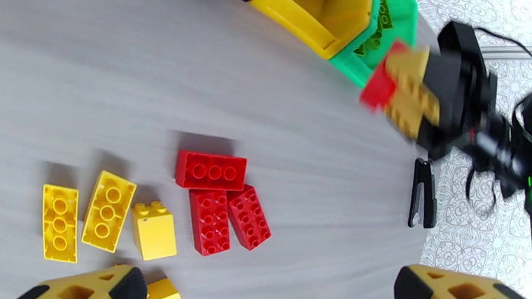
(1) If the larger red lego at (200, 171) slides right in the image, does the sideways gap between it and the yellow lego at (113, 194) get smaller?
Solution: No.
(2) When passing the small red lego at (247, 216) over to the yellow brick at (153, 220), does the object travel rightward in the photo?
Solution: No.
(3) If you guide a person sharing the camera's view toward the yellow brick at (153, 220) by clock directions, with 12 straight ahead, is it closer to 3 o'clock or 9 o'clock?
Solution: 9 o'clock.
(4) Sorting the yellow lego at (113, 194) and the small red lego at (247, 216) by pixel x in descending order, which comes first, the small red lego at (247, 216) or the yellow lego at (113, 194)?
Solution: The small red lego.
